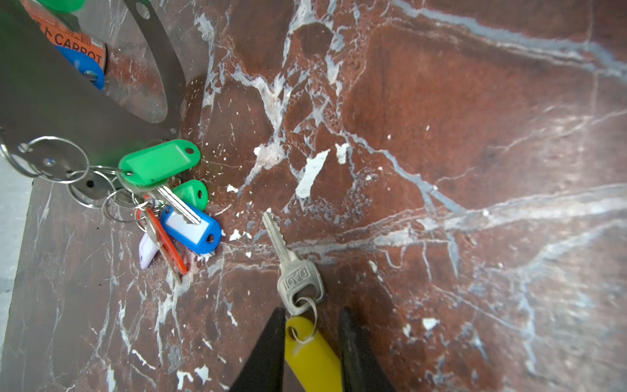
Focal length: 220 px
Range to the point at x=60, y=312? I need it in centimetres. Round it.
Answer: 26 cm
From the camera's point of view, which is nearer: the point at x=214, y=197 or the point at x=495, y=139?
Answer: the point at x=495, y=139
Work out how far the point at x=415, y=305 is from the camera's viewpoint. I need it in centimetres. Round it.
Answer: 9 cm
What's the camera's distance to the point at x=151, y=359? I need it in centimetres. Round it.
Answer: 16 cm
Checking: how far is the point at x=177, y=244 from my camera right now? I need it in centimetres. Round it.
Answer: 16 cm
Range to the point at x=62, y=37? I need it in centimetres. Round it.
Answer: 24 cm
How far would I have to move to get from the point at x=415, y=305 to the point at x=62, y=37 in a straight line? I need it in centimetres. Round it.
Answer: 41 cm
